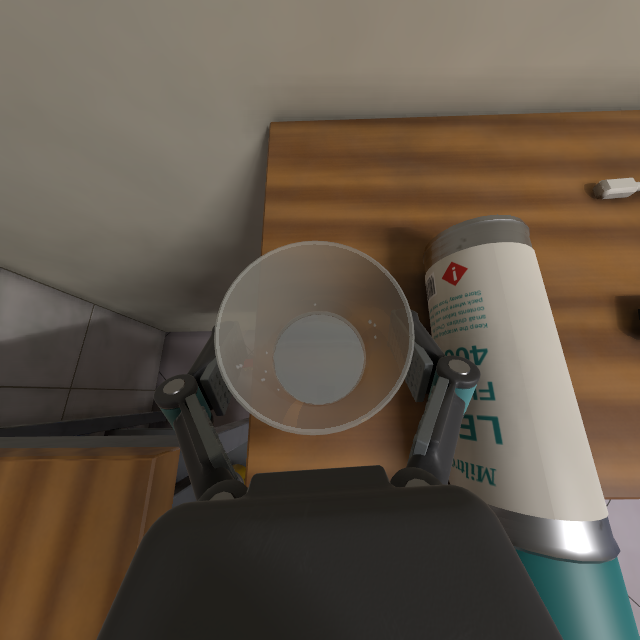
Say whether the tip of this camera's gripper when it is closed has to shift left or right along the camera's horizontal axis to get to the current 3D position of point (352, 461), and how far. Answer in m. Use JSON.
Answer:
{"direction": "right", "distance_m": 0.025}

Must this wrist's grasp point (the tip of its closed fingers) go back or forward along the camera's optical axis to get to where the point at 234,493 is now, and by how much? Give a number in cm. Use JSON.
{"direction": "back", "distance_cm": 7.5}

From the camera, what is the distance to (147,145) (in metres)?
0.293

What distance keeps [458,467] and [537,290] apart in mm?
106

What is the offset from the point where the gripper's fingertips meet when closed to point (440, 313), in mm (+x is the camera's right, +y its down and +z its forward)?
(79, -14, 18)

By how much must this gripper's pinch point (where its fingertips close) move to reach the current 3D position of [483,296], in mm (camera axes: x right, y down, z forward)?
(94, -23, -1)

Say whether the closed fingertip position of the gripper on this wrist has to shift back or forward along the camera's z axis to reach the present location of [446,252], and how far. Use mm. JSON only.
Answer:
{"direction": "forward", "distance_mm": 21}

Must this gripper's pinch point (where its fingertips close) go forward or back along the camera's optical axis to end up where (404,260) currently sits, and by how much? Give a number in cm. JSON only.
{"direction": "forward", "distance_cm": 7.5}

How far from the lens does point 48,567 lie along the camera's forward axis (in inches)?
7.26

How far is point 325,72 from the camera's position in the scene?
0.749 feet

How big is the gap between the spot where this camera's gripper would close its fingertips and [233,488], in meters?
0.084

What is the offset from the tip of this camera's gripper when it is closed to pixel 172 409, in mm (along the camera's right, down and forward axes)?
(-53, 23, -47)

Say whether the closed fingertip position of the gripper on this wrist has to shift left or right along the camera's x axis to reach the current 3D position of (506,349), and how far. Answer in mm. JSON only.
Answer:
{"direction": "right", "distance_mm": 98}

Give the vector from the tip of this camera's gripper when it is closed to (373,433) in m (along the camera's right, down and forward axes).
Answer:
(0.040, 0.071, 0.035)

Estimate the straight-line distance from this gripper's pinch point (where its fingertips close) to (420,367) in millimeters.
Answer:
58

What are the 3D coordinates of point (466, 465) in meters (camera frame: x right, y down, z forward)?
(0.076, 0.076, 0.126)

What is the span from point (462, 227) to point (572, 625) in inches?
7.29

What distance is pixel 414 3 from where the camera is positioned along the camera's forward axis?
0.189 m

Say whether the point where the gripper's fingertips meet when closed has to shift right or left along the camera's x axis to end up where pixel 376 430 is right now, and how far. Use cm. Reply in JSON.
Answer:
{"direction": "right", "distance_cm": 4.2}

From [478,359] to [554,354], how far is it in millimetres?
35
